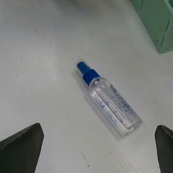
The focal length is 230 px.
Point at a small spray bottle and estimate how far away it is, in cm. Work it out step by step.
Position in the image: (108, 100)
Edges: (77, 62), (133, 130)
Span in pixels = √((133 − 77)² + (130 − 62)²) = 88 px
Real span ≈ 13.2 cm
Distance from the camera = focal length × real span / span in pixels = 230 × 13.2 / 88 = 34.5 cm
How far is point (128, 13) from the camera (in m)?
0.408
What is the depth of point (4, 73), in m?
0.365
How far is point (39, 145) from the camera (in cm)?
14.8
